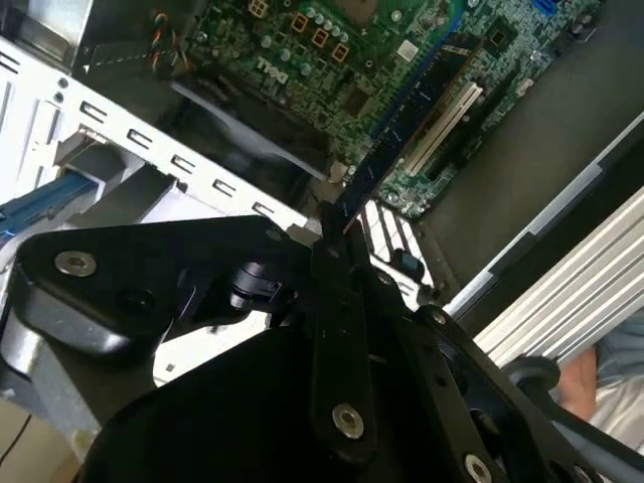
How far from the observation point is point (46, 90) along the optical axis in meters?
0.173

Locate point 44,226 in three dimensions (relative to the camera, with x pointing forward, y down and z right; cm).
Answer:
(29.5, -1.0, -20.7)

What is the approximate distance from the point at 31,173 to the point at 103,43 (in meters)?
0.244

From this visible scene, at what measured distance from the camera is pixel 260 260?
0.102 m

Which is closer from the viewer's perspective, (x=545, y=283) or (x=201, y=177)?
(x=201, y=177)

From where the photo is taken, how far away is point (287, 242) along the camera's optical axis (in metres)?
0.114

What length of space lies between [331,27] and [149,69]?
136 millimetres

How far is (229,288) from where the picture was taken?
0.336 ft

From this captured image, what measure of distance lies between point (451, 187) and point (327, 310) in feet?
0.998

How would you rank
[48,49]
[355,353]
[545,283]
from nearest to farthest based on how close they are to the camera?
1. [355,353]
2. [48,49]
3. [545,283]

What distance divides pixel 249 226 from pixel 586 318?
48.2 centimetres

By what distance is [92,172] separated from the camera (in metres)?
0.330

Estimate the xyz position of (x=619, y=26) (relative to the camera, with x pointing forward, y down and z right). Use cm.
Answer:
(26.6, -14.4, 20.1)

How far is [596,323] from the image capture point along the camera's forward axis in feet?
1.501

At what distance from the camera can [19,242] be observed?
0.878 feet

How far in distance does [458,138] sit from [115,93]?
262mm

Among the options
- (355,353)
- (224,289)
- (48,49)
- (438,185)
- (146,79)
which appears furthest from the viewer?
(438,185)

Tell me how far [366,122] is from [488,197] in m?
0.116

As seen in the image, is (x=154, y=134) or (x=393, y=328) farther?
(x=154, y=134)

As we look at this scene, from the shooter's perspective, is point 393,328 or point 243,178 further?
point 243,178

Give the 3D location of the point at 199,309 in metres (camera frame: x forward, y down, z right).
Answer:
(0.095, 0.016, -0.029)

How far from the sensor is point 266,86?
0.321 meters

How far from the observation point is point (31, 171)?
0.370 m
